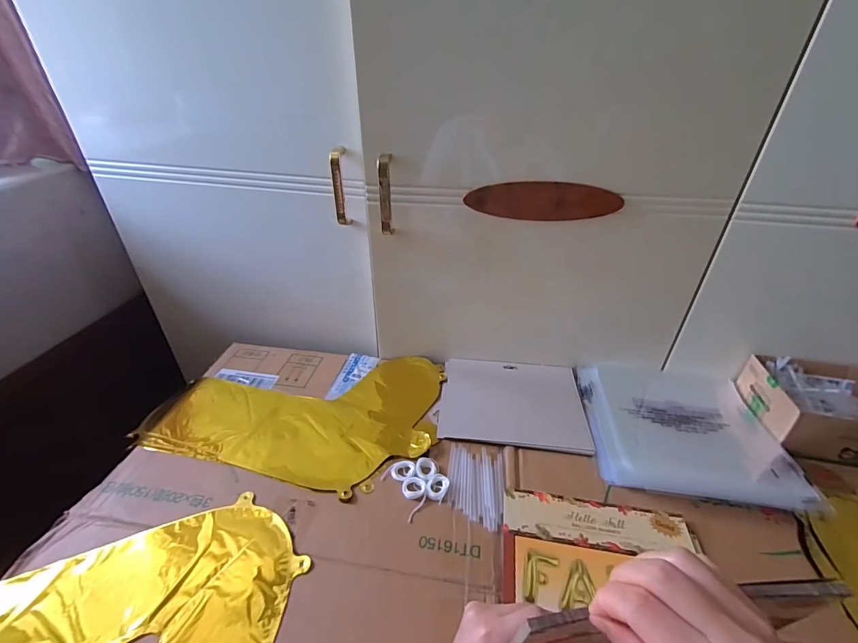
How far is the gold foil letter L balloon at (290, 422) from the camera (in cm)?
57.4
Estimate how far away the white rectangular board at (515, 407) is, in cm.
58.2
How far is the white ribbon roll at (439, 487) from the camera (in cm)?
46.8
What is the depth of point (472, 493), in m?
0.473
